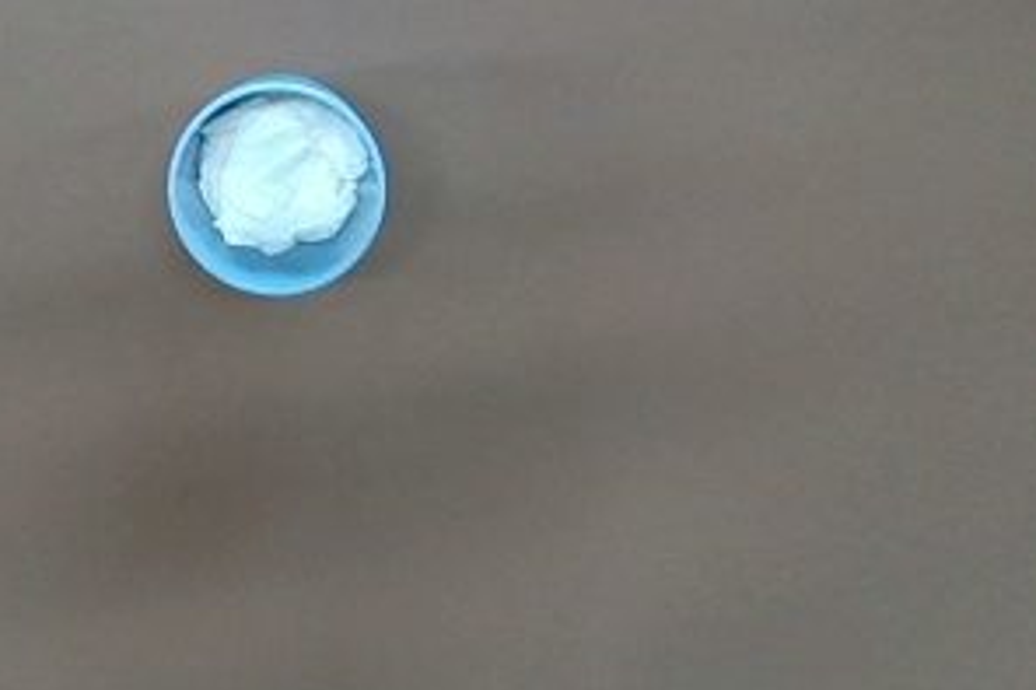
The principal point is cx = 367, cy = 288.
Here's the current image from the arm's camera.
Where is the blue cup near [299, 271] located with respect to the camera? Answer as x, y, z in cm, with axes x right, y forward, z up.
(-2.7, 52.5, 0.7)

